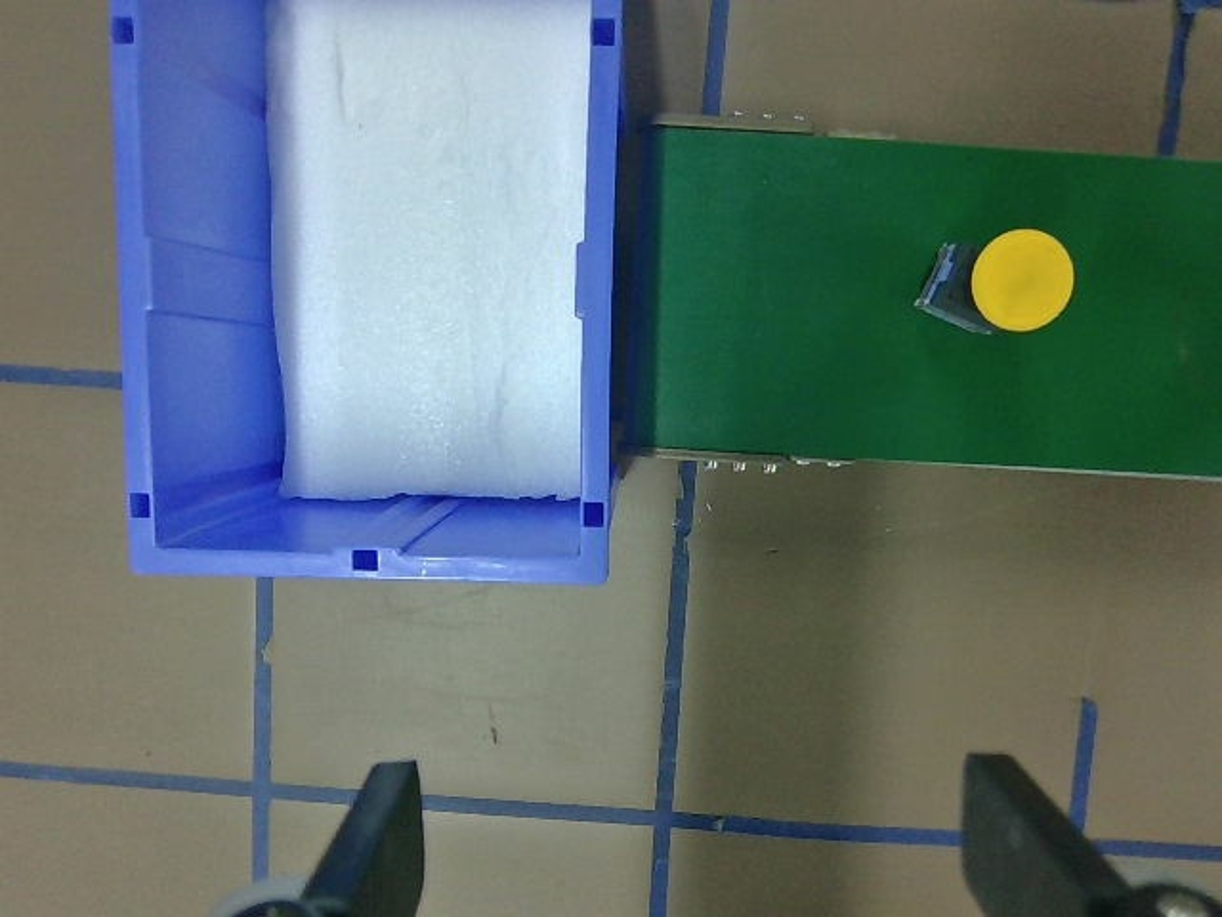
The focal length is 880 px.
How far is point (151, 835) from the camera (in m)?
0.53
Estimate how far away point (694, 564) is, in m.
0.50
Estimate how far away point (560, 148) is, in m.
0.44
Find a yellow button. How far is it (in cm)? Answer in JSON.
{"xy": [1024, 268], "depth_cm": 38.8}
